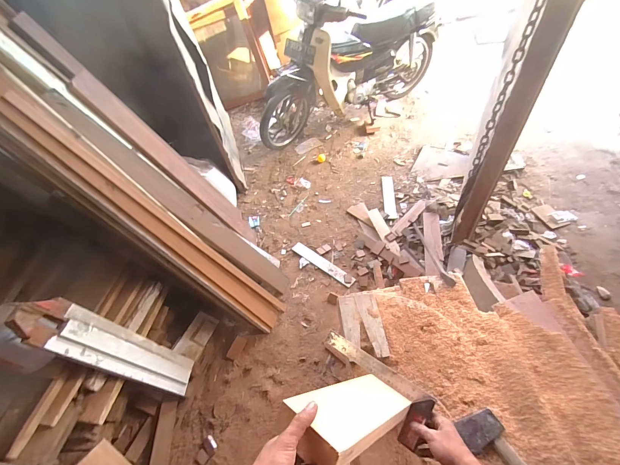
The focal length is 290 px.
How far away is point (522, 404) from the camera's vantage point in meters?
0.690

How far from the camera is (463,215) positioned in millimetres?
1488

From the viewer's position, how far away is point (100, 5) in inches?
61.40

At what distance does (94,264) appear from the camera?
1477 mm

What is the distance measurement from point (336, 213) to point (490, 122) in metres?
1.090

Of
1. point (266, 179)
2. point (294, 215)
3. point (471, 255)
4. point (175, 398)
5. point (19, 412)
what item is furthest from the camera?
point (266, 179)

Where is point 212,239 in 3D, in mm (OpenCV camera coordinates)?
(-471, 32, 1409)

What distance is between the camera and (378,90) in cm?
251.5

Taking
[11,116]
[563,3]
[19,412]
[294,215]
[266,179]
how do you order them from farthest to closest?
[266,179] > [294,215] > [19,412] > [11,116] > [563,3]

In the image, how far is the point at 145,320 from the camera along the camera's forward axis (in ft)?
4.311

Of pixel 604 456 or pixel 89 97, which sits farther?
pixel 89 97

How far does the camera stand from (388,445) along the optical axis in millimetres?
695

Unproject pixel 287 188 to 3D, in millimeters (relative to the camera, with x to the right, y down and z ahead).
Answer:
(-174, -346, 2304)

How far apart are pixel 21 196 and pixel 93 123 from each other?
39.2cm

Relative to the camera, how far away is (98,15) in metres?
1.577

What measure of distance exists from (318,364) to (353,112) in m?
2.118

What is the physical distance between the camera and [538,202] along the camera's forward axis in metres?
1.964

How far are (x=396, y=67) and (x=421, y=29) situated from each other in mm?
308

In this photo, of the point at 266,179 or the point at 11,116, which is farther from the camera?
the point at 266,179

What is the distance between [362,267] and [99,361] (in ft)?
4.233

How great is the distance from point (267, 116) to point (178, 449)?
2.068m

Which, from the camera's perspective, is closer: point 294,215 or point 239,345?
point 239,345

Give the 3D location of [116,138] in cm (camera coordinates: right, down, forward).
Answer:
(-75.9, -37.1, 114.4)
